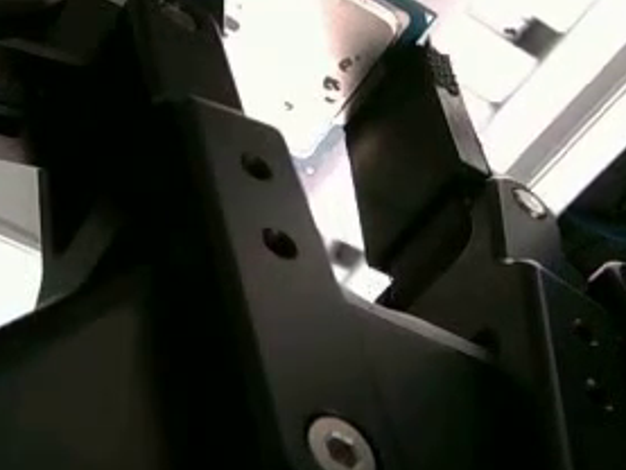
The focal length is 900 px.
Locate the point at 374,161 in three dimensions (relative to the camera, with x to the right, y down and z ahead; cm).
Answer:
(1.0, -1.3, 15.6)

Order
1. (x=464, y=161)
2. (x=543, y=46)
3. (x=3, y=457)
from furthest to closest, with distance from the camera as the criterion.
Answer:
(x=543, y=46) → (x=464, y=161) → (x=3, y=457)

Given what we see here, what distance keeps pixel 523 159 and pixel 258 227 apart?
169mm

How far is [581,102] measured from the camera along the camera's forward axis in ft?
0.763

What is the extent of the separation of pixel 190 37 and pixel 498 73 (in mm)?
130

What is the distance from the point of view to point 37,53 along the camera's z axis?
10.4cm

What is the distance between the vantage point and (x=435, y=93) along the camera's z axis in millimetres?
147

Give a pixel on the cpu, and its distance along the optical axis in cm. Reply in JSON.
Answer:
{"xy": [310, 41], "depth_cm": 15.3}

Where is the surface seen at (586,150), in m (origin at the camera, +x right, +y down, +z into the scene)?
(0.071, -0.022, 0.239)

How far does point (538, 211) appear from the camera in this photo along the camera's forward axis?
0.432ft

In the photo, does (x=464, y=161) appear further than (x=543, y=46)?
No

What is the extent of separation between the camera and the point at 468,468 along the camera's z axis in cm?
8.6

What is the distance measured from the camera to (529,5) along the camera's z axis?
21.5 centimetres

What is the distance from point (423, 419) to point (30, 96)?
0.060 m

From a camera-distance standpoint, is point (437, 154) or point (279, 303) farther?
point (437, 154)

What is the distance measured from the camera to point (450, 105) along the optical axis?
147 millimetres

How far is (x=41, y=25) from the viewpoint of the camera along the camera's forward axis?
108 mm
